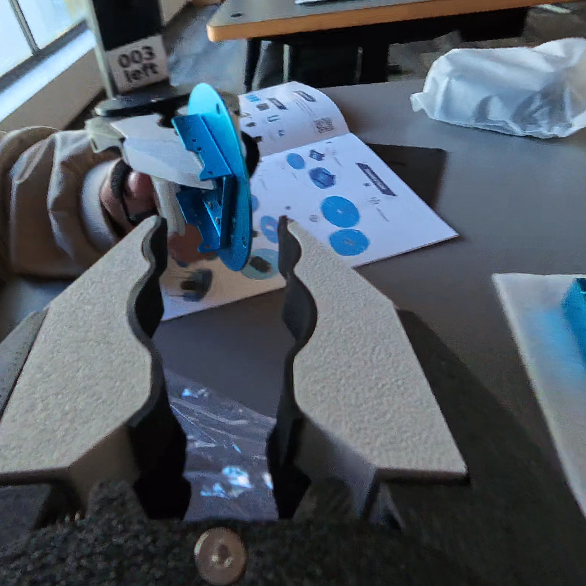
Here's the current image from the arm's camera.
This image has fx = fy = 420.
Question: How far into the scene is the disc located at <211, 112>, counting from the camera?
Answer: 15.6cm

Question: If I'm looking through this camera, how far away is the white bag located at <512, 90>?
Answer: 46.0cm

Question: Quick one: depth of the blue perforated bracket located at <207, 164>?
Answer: 16.1cm

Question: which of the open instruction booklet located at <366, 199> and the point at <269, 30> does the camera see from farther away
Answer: the point at <269, 30>

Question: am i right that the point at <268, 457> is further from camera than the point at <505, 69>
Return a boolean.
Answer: false

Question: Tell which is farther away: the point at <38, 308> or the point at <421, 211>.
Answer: the point at <421, 211>

